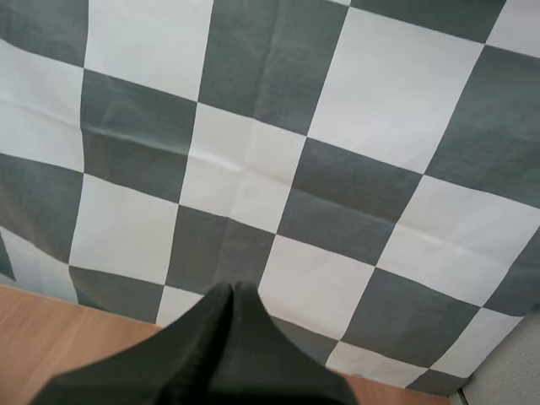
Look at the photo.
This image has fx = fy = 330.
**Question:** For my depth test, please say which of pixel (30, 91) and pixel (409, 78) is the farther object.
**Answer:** pixel (30, 91)

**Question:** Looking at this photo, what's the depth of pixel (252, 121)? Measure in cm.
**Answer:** 43.9

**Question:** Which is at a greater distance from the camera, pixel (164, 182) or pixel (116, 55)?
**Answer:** pixel (164, 182)

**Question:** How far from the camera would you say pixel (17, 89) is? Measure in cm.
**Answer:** 45.1

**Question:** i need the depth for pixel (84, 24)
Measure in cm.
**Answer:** 41.4

